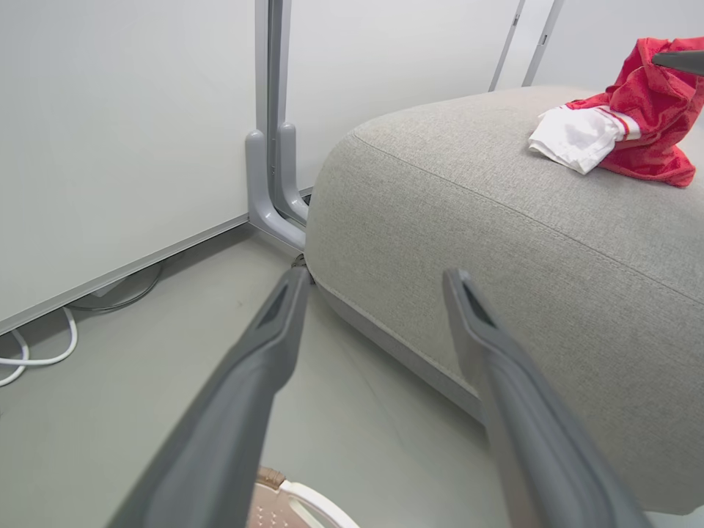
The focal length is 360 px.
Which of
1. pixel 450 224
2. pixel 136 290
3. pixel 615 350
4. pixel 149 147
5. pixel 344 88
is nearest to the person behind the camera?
pixel 615 350

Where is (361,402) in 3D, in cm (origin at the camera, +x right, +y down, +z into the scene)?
(1.5, 20.4, 53.1)

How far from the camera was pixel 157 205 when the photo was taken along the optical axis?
0.57 meters

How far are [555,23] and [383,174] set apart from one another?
1.28 metres

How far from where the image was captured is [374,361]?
59.0cm

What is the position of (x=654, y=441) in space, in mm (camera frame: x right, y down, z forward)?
(268, 159, 288)

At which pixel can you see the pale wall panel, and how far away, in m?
(66, 147), 0.438 m

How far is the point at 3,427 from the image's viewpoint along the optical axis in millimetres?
455

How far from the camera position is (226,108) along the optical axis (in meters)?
0.58

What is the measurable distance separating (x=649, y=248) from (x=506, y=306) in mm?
134

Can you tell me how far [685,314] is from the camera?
25.7 centimetres

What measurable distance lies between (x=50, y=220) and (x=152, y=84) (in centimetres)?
21.4

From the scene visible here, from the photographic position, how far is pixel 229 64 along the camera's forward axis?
54.2cm

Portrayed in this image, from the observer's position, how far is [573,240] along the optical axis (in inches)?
11.91

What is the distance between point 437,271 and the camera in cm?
38.1

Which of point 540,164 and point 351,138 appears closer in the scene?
point 540,164

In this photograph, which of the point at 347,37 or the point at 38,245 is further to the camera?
the point at 347,37

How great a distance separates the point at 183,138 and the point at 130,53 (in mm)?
129
